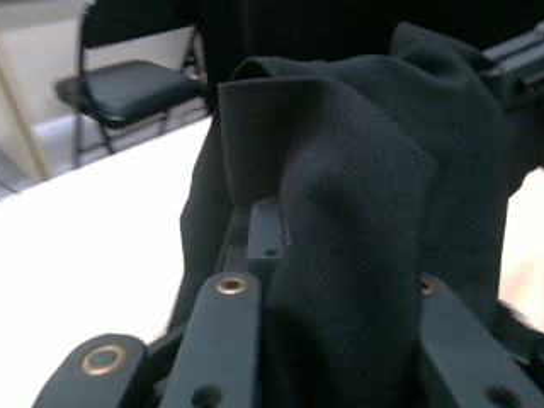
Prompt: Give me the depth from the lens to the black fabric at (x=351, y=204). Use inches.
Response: 2.9 in

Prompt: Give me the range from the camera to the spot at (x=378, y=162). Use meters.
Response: 0.075 m

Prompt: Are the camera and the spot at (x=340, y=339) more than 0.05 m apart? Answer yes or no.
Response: Yes

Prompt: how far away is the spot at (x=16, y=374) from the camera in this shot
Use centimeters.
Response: 25.2 cm

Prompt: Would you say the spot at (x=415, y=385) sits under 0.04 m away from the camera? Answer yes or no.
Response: No

